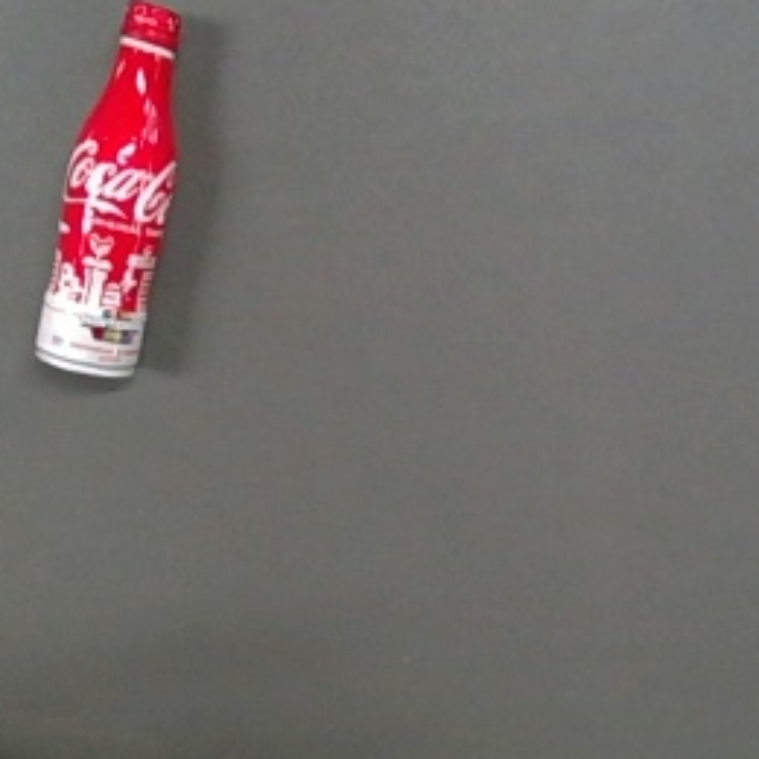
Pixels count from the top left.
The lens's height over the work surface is 63.0 cm.
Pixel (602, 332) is 0.0 cm above the work surface.
